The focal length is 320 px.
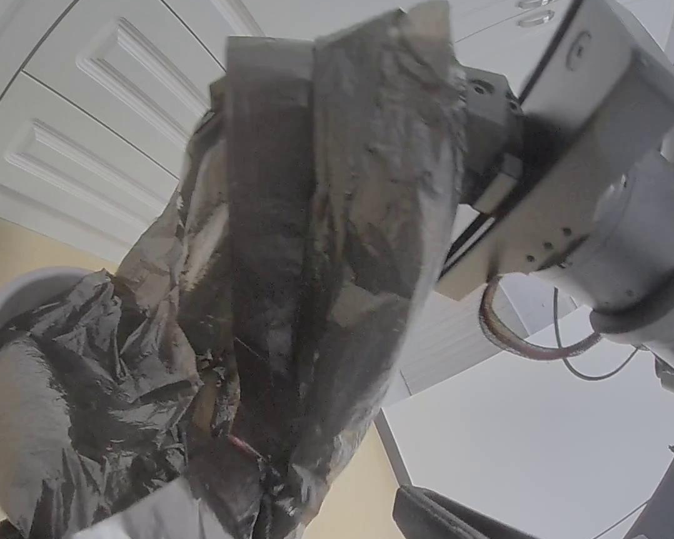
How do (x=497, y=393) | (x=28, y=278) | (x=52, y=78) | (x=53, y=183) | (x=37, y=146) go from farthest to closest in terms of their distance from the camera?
(x=497, y=393) → (x=53, y=183) → (x=37, y=146) → (x=52, y=78) → (x=28, y=278)

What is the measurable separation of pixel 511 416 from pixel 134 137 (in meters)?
2.331

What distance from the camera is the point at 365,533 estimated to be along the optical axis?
3.547 ft

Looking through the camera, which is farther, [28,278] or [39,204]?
[39,204]

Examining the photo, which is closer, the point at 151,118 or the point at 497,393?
the point at 151,118

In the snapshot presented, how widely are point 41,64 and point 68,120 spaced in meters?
0.094

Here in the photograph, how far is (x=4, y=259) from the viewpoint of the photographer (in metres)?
0.354

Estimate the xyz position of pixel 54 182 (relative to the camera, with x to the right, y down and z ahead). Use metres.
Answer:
(-0.443, -0.169, 0.401)

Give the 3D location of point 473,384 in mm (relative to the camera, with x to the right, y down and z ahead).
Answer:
(954, 729, 2101)

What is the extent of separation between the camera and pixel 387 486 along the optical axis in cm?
170.9

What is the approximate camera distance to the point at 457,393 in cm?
211.5

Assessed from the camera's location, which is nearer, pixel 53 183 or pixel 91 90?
pixel 91 90

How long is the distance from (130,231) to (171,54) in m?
0.356

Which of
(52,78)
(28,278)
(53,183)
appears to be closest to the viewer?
(28,278)

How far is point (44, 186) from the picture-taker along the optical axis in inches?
15.45

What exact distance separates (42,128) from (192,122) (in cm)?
23.0

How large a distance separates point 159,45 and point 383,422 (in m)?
2.370

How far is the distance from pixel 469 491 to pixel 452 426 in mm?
431

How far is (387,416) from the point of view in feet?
7.262

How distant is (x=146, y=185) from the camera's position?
0.513 meters

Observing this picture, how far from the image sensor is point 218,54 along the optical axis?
0.410 metres

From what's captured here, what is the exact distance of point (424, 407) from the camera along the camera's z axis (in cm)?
216.5

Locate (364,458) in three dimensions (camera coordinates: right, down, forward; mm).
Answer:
(191, 988, 1568)
